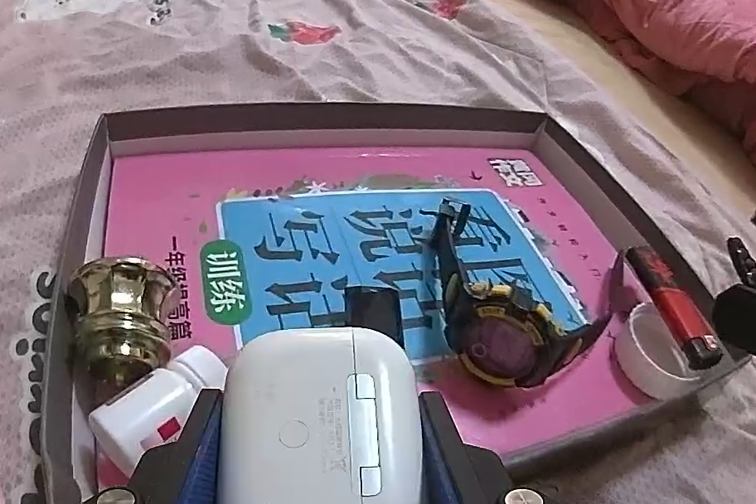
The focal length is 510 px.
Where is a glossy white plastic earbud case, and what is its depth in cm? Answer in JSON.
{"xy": [318, 453], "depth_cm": 9.5}
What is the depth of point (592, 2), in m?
0.75
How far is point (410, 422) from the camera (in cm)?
10.1
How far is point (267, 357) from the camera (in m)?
0.11
